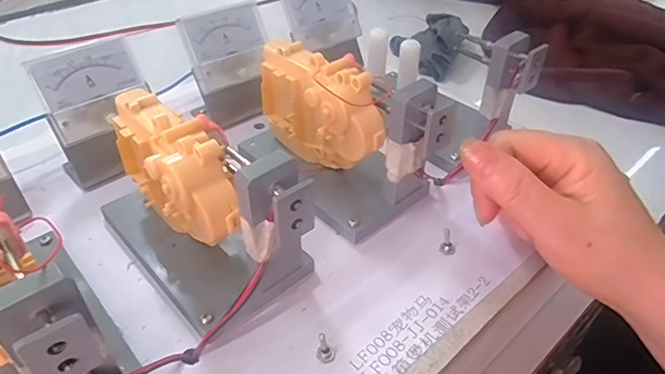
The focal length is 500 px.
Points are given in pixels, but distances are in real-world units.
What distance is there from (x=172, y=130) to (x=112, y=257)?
9.6 centimetres

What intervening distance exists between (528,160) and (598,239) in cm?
5.0

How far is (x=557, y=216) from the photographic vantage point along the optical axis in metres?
0.238

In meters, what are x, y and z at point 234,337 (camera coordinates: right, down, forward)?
(-0.048, 0.074, 0.244)

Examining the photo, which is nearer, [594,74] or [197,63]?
[197,63]

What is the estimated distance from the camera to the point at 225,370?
9.08 inches

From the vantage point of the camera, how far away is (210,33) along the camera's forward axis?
369 millimetres

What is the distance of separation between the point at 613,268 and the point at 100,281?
26.4 cm

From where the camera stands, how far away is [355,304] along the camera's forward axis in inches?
10.25

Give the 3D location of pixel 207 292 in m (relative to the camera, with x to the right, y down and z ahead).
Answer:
(-0.064, 0.054, 0.256)

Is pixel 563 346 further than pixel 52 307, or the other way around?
pixel 563 346

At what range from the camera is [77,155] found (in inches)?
12.52

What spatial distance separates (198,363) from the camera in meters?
0.233

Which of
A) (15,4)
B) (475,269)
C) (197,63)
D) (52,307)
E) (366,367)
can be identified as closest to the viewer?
(52,307)

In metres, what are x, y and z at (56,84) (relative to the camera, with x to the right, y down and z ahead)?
(-0.172, -0.064, 0.309)

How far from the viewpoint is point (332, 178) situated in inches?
12.77

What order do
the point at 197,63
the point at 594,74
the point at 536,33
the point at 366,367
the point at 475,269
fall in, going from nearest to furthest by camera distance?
the point at 366,367 → the point at 475,269 → the point at 197,63 → the point at 594,74 → the point at 536,33

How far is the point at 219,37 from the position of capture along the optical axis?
1.222 ft

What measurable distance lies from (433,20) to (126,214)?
1.653 feet

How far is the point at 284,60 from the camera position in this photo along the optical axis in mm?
307

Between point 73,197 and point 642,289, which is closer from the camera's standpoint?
point 642,289

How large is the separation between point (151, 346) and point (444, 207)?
7.44 inches

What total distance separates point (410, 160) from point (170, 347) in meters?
0.161
